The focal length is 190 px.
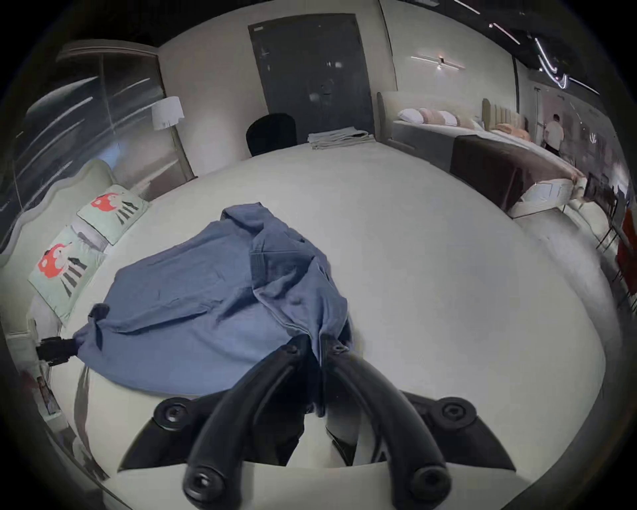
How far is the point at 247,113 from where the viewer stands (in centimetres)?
190.0

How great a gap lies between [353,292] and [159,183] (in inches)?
97.44

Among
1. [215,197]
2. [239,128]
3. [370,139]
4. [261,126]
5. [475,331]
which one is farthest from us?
[239,128]

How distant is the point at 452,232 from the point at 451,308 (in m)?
0.140

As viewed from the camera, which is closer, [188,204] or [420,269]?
[420,269]

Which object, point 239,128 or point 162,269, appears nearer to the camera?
point 162,269

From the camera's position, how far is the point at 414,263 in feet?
0.716

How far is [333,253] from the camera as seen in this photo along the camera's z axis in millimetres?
255

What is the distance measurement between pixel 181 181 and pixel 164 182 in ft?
0.985

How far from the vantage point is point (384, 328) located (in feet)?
0.547

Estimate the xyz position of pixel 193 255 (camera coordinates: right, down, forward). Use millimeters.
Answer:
(-223, 0, 290)

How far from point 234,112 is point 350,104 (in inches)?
62.25

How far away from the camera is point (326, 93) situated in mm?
1911

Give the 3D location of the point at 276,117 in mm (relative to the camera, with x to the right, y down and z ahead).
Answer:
(-394, -1293, 1431)

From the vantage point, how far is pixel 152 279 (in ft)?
0.846

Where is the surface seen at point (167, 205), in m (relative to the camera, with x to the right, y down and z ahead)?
(-0.771, -0.259, 0.734)

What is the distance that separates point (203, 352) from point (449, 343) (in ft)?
0.802

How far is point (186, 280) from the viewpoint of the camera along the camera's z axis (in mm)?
240

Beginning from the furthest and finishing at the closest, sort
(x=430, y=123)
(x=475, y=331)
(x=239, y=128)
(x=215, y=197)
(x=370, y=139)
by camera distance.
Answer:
1. (x=239, y=128)
2. (x=430, y=123)
3. (x=370, y=139)
4. (x=215, y=197)
5. (x=475, y=331)

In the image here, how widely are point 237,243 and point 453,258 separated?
333 millimetres

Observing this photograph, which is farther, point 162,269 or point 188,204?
point 188,204

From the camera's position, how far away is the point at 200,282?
9.12 inches

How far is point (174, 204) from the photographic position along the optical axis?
68.9cm
